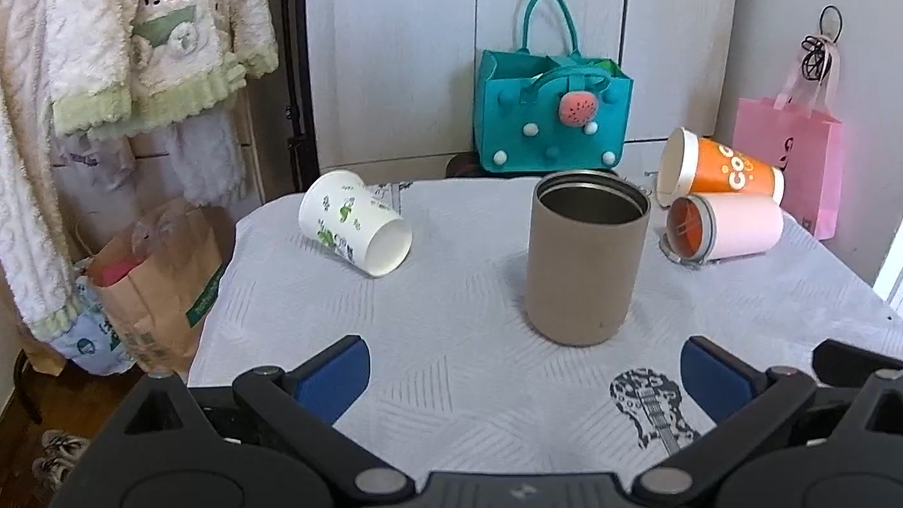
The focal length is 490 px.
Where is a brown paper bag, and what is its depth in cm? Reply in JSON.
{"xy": [157, 308], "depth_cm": 75.9}
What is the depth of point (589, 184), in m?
0.33
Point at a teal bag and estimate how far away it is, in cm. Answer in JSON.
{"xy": [544, 113], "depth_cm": 88.9}
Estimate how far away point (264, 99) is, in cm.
107.4
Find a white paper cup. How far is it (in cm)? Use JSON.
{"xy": [342, 214], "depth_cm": 36.8}
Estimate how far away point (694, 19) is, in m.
1.11
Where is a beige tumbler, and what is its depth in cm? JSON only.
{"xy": [587, 231], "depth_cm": 28.2}
